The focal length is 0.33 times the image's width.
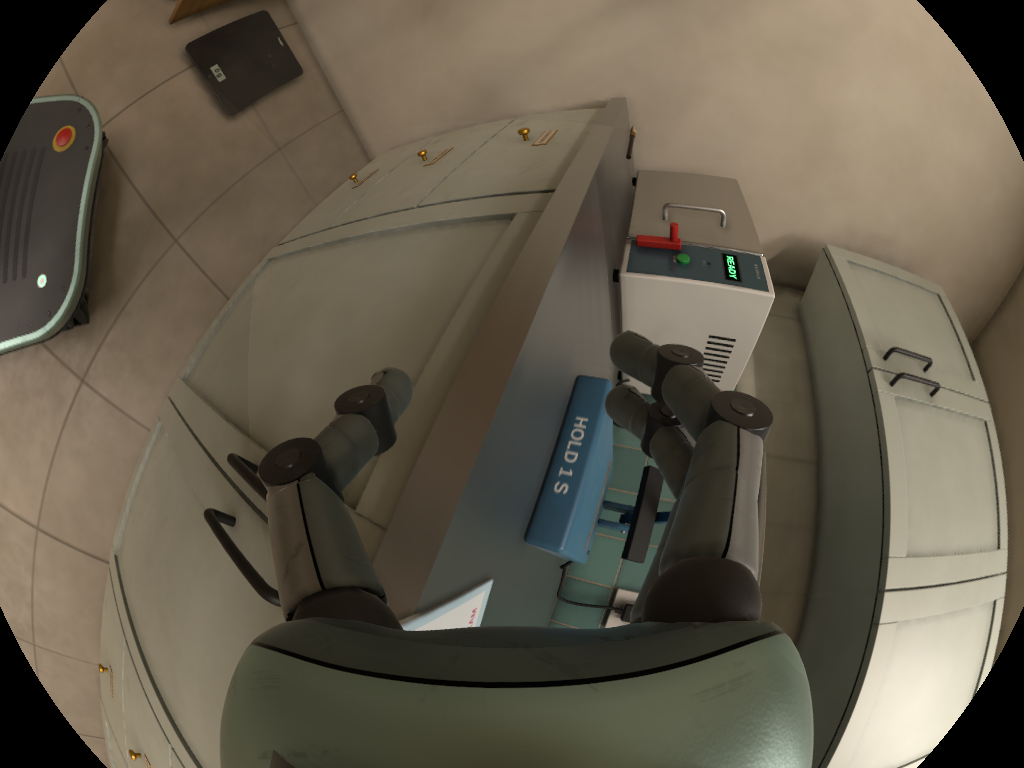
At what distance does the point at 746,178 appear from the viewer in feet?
1.997

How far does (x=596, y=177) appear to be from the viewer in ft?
1.098

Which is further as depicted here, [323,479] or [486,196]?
[486,196]

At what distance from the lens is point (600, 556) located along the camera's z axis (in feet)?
1.943

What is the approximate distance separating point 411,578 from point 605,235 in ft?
1.434

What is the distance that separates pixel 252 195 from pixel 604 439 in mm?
1022

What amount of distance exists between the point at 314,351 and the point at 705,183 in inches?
31.48

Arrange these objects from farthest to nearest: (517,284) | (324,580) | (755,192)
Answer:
(755,192)
(517,284)
(324,580)

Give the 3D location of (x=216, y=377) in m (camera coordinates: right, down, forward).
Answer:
(-0.494, -0.011, 0.410)

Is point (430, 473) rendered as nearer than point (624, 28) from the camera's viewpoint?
Yes

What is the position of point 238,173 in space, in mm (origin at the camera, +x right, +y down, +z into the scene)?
(-724, -557, 554)

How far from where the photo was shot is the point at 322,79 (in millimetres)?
641

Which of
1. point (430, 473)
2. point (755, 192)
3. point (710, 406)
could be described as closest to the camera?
point (710, 406)

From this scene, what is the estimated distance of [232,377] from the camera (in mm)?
385

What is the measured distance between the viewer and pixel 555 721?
0.71 inches

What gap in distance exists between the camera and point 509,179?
42.2 centimetres

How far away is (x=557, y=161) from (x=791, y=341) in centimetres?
80.2

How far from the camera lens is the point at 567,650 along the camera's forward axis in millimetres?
28

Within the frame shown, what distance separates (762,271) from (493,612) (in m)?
0.569

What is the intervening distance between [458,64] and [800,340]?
1205mm

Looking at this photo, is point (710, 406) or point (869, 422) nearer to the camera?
point (710, 406)

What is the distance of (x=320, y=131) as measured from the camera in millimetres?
729

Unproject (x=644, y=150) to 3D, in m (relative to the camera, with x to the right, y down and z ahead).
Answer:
(0.343, -0.605, 0.678)
